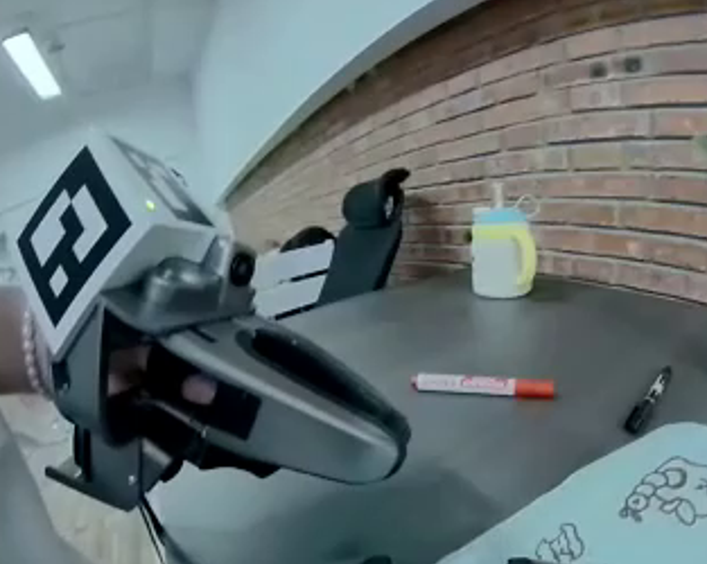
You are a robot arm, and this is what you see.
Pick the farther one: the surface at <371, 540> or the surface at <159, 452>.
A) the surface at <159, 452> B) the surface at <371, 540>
B
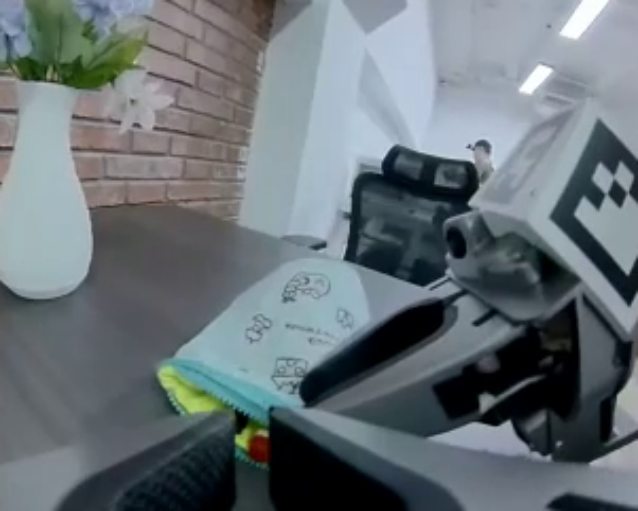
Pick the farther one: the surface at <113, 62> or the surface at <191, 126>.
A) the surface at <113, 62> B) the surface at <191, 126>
B
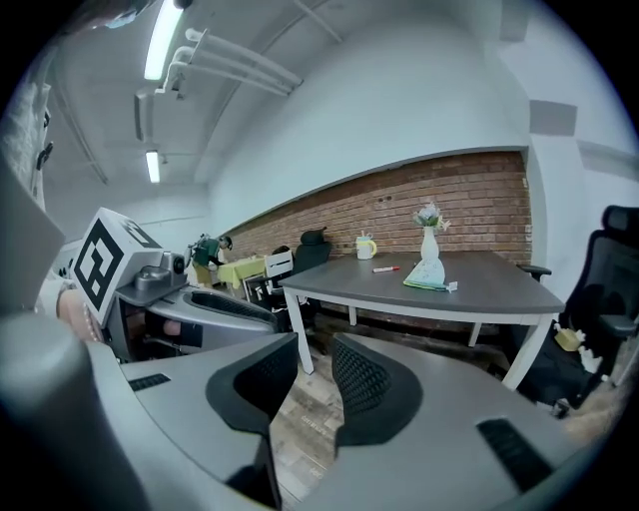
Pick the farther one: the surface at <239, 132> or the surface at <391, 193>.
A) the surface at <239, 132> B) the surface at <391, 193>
A
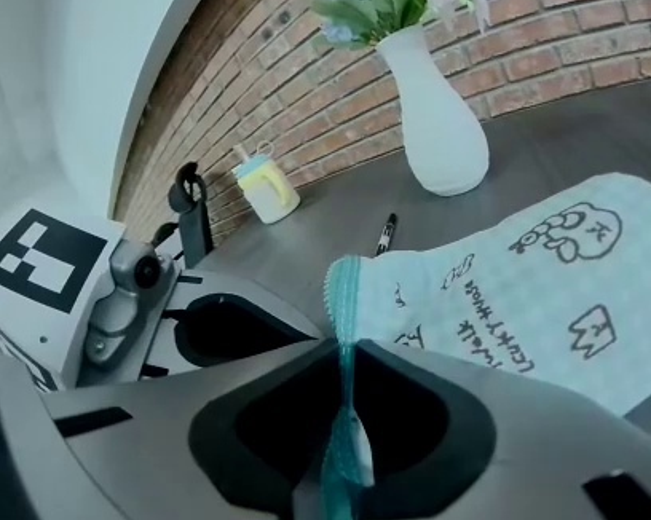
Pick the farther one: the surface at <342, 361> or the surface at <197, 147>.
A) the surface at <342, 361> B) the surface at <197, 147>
B
